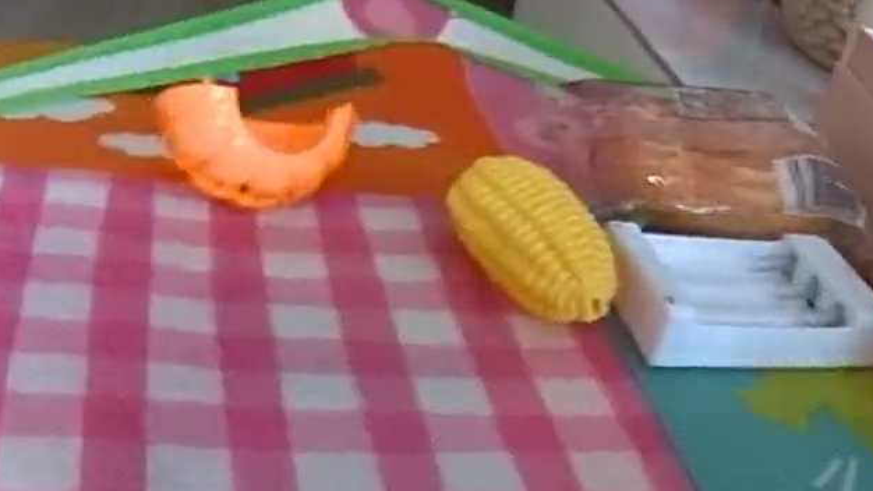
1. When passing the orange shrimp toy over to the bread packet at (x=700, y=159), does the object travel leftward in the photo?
No.
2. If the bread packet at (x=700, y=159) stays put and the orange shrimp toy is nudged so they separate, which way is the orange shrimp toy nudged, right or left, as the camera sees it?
Left.
